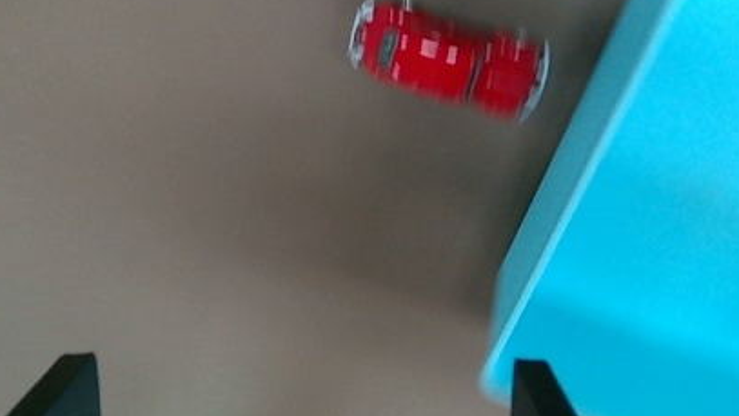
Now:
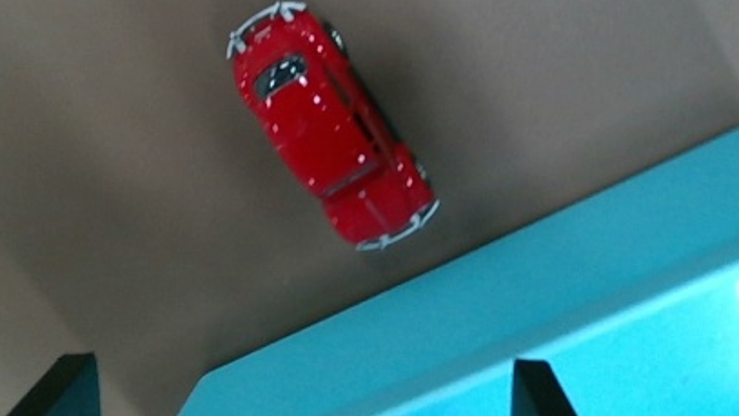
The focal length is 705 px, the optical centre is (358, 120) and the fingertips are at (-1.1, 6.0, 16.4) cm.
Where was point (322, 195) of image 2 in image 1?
[465, 102]
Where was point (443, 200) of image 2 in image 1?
[552, 39]
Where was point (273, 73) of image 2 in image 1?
[384, 48]
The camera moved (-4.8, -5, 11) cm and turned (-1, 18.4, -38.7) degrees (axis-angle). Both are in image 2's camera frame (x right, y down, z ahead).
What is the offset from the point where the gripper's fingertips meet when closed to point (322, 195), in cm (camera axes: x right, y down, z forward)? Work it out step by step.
Match in image 1: (465, 102)
Lens distortion: small
Without the rotation = (465, 102) rotated by (1, -18.4, 38.7) degrees = (245, 87)
Parallax in y = 87 - 195 = -108 px
Pixels from centre = 87 - 120 = -33 px
Depth = (focal length * move down - pixels from centre * move ahead) / parallax = (705 * (-5) - (-33) * 11) / (-108) = (-3525 - (-363)) / (-108) = -3162 / (-108) = 29.3 cm
Right of the camera = (x - centre x) * depth / focal length = (322 - 358) * 29.3 / 705 = -1.5 cm
Down from the camera = (y - centre y) * depth / focal length = (195 - 120) * 29.3 / 705 = 3.1 cm
Offset = (right, down, depth) - fingertips = (-1.5, 3.1, 29.3) - (-1.1, 6.0, 16.4) = (-0.4, -2.9, 12.9) cm
Would the fingertips close on that exact spot? no
